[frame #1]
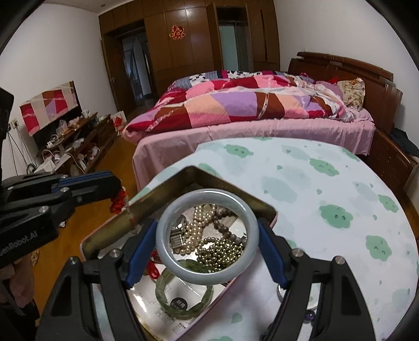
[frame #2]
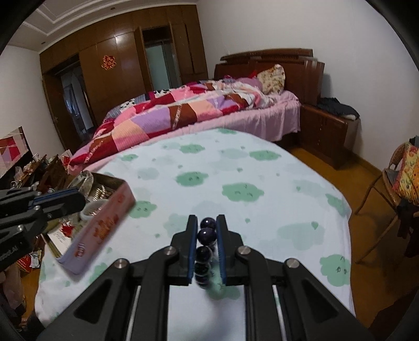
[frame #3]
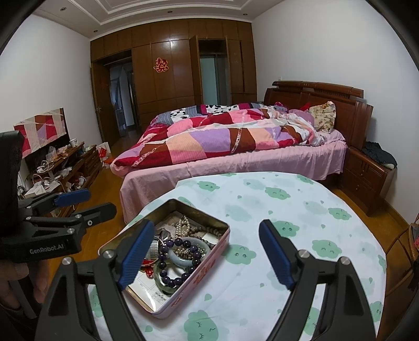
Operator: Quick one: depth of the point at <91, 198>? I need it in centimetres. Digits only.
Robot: 149.0
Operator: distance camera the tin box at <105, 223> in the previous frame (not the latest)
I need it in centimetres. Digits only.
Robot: 23.0
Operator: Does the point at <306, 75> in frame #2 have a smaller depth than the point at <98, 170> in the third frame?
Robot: Yep.
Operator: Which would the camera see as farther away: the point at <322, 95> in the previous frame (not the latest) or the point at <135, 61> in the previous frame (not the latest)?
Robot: point at <135, 61> in the previous frame (not the latest)
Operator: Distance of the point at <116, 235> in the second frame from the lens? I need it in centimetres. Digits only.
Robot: 23.2
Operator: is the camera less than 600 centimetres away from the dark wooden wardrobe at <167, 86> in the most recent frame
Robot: Yep.
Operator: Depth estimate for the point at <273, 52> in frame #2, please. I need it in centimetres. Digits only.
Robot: 132.3
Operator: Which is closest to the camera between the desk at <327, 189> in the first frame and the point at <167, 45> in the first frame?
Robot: desk at <327, 189> in the first frame
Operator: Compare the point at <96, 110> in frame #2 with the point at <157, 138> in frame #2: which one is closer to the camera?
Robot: point at <157, 138> in frame #2
